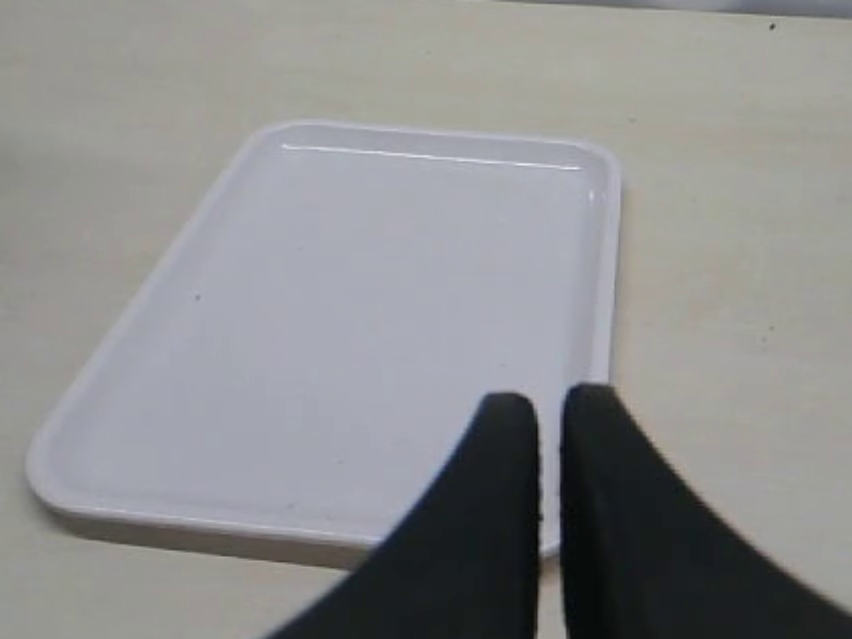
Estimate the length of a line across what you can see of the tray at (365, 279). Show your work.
Physical span ≈ 20.1 cm
Edge pixels: (119, 317), (609, 356)
Span in the image = √((609 − 119)² + (356 − 317)²) = 492 px
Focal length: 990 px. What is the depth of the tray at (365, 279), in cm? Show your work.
Depth = focal length × physical span ÷ span in the image = 990 × 20.1 ÷ 492 = 40.4 cm
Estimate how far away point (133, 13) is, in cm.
68.8
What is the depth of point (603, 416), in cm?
10.6
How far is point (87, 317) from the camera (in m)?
0.422
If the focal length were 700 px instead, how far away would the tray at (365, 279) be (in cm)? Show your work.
Depth = focal length × physical span ÷ span in the image = 700 × 20.1 ÷ 492 = 28.6 cm
